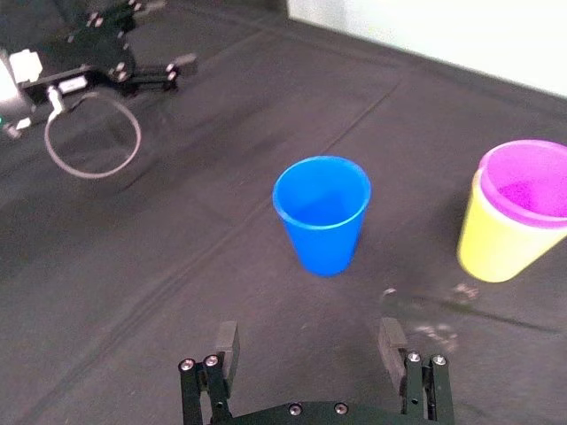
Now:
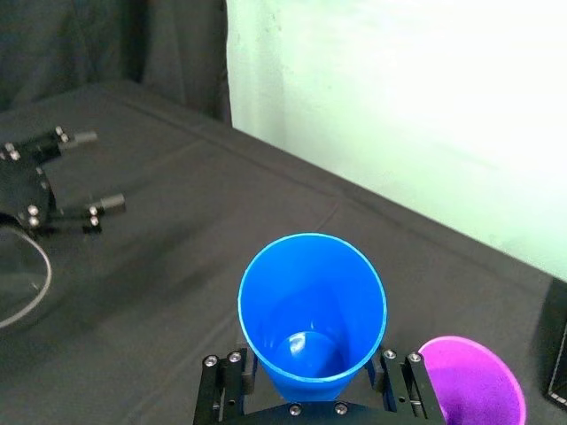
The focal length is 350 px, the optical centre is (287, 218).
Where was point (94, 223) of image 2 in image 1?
[171, 78]
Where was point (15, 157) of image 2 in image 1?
[99, 23]
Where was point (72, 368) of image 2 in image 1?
[165, 213]
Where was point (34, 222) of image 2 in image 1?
[122, 77]
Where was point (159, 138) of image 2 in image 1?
[219, 34]
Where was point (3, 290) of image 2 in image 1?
[104, 161]
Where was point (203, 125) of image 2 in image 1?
[261, 18]
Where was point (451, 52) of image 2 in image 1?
out of view
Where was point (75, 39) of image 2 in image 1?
out of view
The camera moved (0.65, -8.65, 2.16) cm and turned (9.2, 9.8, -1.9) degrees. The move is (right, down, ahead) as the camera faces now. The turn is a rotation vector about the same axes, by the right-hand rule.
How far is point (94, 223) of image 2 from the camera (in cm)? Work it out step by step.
Same point in image 1: (171, 78)
Lens distortion: small
Without the rotation = (171, 78) rotated by (-9.2, -9.8, 1.9) degrees = (112, 128)
Parallax in y = 128 - 223 = -95 px
Pixels from centre = 128 - 218 = -90 px
Depth = (focal length * move down - pixels from centre * move ahead) / parallax = (350 * (-8.65) - (-90) * 2.16) / (-95) = (-3027.5 - (-194.4)) / (-95) = -2833.1 / (-95) = 29.8 cm
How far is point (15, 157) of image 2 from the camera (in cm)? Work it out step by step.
Same point in image 1: (99, 23)
Lens distortion: small
Without the rotation = (99, 23) rotated by (-9.2, -9.8, 1.9) degrees = (39, 68)
Parallax in y = 68 - 157 = -89 px
Pixels from centre = 68 - 218 = -150 px
Depth = (focal length * move down - pixels from centre * move ahead) / parallax = (350 * (-8.65) - (-150) * 2.16) / (-89) = (-3027.5 - (-324)) / (-89) = -2703.5 / (-89) = 30.4 cm
